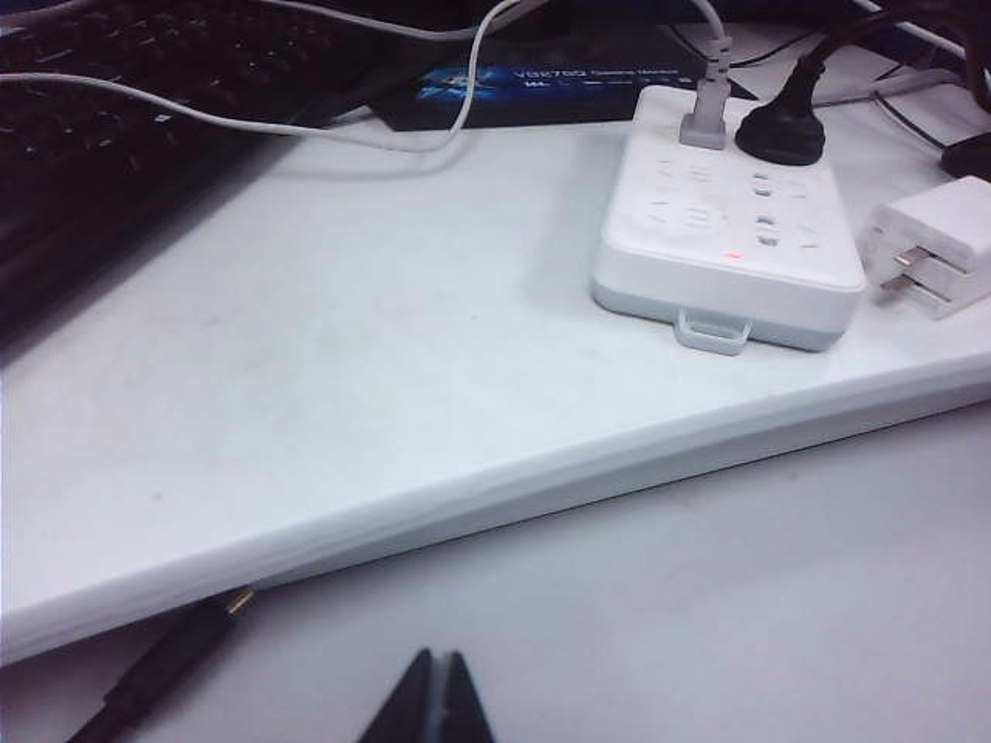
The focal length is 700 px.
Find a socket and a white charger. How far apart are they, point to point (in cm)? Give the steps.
Socket: pixel (728, 215), depth ≈ 25.9 cm
White charger: pixel (932, 243), depth ≈ 26.3 cm
Difference across the image ≈ 7.8 cm
Depth difference = 26.3 − 25.9 = 0.4 cm
Distance = √(difference across the image² + depth difference²) = √(7.8² + 0.4²) = 7.8 cm
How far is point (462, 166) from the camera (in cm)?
33.4
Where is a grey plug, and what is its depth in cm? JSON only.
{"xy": [706, 113], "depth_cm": 30.8}
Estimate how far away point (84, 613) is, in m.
0.15
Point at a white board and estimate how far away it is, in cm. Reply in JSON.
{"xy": [339, 387], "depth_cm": 21.0}
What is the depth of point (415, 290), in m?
0.25
